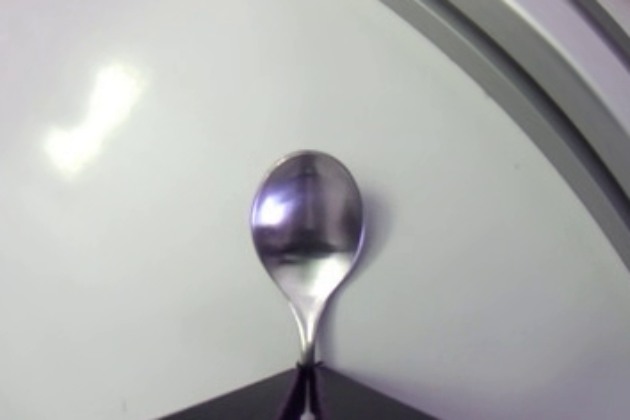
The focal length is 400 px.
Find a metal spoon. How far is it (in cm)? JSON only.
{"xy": [306, 210], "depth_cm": 9.9}
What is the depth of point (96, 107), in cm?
11.2
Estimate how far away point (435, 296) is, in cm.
11.1
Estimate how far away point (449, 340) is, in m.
0.11
